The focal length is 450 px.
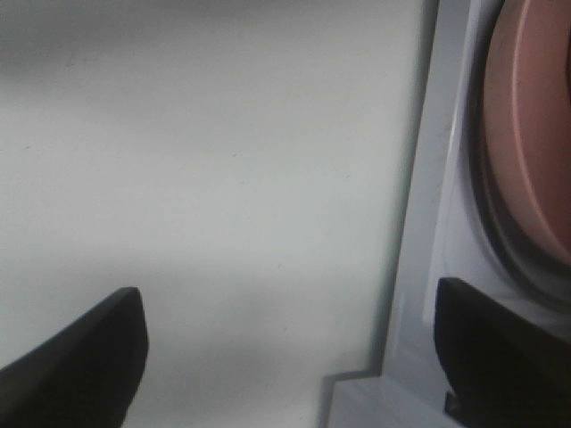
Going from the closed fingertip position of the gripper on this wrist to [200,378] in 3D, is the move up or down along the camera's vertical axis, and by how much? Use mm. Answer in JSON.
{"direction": "down", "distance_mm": 72}

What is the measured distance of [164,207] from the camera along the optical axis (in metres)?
0.242

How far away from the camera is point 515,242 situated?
275 millimetres

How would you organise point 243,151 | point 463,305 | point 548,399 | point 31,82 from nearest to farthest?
point 548,399 → point 463,305 → point 31,82 → point 243,151

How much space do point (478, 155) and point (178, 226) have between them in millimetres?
177

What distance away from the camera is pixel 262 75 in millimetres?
263

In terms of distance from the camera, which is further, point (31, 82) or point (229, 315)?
point (229, 315)

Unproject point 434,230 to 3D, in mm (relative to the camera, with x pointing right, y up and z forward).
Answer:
(84, -18, 255)

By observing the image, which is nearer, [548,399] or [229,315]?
[548,399]

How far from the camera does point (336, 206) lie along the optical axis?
28.7 cm

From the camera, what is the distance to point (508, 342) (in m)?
0.090

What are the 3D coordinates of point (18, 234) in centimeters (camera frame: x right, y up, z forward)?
(-12.7, -1.7, 21.4)

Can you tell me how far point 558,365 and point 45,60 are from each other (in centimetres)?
23.4

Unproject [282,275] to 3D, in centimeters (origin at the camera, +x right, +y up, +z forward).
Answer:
(-0.2, -4.7, 27.5)

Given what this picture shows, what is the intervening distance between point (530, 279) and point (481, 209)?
59 millimetres

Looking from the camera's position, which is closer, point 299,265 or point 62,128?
point 62,128

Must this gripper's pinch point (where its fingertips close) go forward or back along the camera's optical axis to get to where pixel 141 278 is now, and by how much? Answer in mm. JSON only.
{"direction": "forward", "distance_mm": 119}

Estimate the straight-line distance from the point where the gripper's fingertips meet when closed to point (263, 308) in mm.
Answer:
155

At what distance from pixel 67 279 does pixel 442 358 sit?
186 mm

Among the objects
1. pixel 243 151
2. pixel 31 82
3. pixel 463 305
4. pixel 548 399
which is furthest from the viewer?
pixel 243 151

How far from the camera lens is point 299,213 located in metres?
0.276

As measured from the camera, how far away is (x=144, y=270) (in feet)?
0.787

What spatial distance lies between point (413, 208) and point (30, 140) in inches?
8.30

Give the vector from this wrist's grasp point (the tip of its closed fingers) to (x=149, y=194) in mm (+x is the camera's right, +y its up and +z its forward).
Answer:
(-73, 33, 118)

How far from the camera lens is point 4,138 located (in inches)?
8.29

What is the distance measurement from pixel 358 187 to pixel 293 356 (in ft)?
0.378

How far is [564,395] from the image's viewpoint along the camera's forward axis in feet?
0.234
